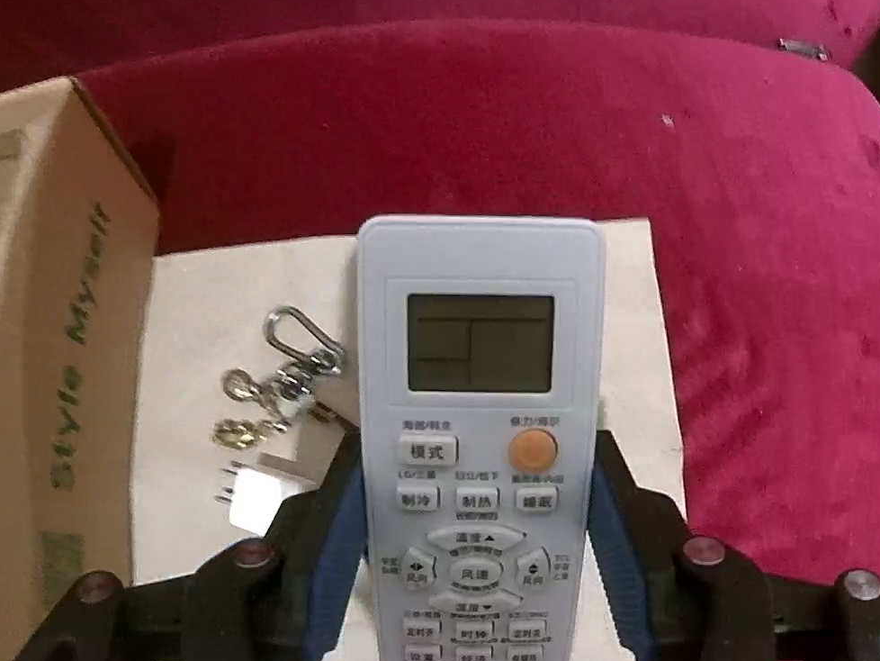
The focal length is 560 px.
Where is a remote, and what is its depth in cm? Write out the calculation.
Location: (480, 318)
Edges: (363, 466), (591, 466)
Size in the image = 591 − 363 = 228 px
Actual size ≈ 4.4 cm
Depth = focal length × actual size / size in the image = 560 × 4.4 / 228 = 10.8 cm
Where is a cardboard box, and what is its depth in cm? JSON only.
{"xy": [16, 420], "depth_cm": 14.5}
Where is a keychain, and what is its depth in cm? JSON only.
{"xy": [286, 392], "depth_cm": 24.5}
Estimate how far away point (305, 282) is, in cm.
26.5
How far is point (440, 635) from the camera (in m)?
0.103
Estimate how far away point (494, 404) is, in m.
0.102
